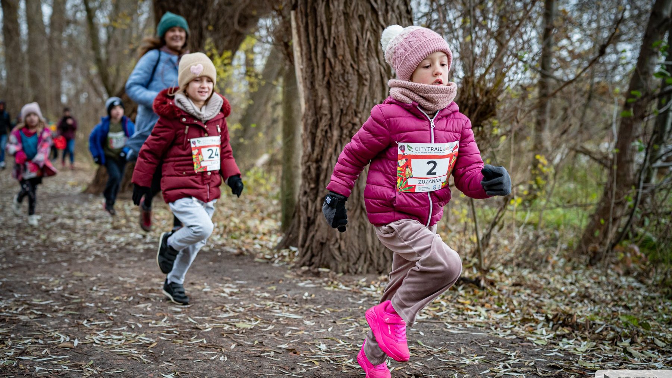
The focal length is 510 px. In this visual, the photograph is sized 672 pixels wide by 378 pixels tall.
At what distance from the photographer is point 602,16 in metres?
8.69

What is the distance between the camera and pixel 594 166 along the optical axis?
26.3ft

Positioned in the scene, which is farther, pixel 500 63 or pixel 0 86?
pixel 0 86

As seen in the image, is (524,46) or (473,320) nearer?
(473,320)

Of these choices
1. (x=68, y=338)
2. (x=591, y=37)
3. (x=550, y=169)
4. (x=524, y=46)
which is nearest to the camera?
(x=68, y=338)

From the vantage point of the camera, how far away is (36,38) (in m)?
18.5

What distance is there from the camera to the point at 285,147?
282 inches

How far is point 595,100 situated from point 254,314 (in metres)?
7.41

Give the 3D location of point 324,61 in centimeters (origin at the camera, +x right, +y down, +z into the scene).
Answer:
(-11, -121, 484)

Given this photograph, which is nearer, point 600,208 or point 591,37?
point 600,208

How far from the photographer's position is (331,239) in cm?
499

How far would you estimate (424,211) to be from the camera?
2721 mm

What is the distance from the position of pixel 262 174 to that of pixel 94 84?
7.53m

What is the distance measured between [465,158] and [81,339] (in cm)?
266

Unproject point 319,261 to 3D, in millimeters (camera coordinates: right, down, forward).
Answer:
(-161, 718, 5074)

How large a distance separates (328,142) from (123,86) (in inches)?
242

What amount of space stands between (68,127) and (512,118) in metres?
14.9

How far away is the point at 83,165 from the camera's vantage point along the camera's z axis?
17750 mm

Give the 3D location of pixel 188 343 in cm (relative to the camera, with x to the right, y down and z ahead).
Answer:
(-95, 99, 329)

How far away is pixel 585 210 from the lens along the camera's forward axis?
7090 millimetres

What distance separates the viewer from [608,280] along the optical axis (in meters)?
5.97

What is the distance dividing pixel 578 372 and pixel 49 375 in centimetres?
297

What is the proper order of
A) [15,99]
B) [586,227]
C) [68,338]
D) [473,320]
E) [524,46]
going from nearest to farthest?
[68,338]
[473,320]
[524,46]
[586,227]
[15,99]
